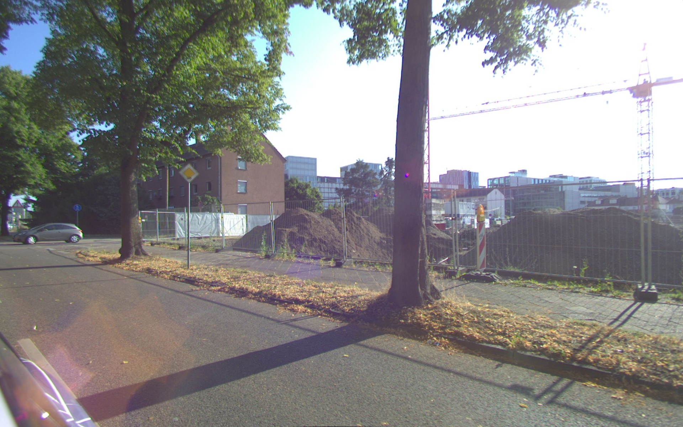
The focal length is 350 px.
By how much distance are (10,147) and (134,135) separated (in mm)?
38896

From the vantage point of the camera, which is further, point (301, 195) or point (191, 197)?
point (301, 195)

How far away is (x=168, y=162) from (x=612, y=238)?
58.4 feet

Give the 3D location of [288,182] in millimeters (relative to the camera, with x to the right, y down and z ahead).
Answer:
(-9883, -6056, 73137)

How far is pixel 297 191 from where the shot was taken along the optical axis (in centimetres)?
7149

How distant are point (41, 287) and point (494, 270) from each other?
10254mm

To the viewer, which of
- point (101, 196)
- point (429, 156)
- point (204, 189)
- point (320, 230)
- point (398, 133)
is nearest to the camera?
point (398, 133)

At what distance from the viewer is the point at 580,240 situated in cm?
1391

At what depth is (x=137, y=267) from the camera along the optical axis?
11.3 meters

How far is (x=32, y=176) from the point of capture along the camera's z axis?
35.8 m

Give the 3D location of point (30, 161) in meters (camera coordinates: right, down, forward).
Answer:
(-31.38, -5.09, 36.36)

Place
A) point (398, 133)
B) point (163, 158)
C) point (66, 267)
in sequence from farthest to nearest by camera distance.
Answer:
point (163, 158) > point (66, 267) > point (398, 133)

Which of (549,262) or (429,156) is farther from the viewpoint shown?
(429,156)

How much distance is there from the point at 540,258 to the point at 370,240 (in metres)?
10.6

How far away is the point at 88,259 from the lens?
555 inches

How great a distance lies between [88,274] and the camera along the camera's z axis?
997 centimetres

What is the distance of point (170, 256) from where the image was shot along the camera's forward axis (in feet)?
47.1

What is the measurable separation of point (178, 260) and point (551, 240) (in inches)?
569

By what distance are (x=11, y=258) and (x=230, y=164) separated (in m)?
27.6

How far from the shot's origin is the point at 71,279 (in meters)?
9.15

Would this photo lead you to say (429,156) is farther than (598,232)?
Yes

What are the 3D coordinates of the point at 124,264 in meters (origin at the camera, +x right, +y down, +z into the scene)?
(-7.14, 1.71, 11.98)

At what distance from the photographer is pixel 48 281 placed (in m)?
8.70
